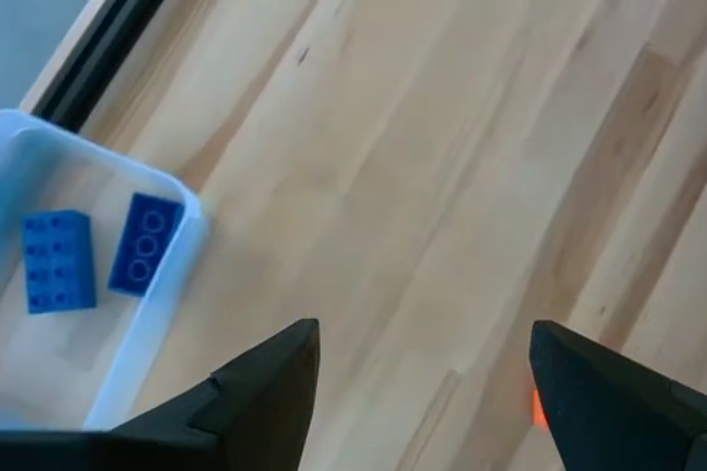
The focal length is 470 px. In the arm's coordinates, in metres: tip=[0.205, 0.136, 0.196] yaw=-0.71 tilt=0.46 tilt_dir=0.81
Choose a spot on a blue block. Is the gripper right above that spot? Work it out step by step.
Blue block: pixel (58, 230)
Where the gripper would land: (399, 323)
Error right in the image: about -0.219 m
Error up in the image: about 0.060 m
Image right, in the arm's axes = (cos(yaw), sin(yaw)) = (cos(-0.71), sin(-0.71)) = (0.758, -0.652)
Image up, in the arm's axes = (-sin(yaw), cos(yaw)) = (0.652, 0.758)
Move = error right * image right + error up * image up = -0.219 * (0.758, -0.652) + 0.060 * (0.652, 0.758) = (-0.127, 0.188) m
Target = tip + move = (0.205, 0.136) + (-0.127, 0.188) = (0.078, 0.324) m
Distance to move = sqrt((-0.127)^2 + 0.188^2) = 0.227 m
Lined up (within 0.02 m)? 0.227 >= 0.02, so no
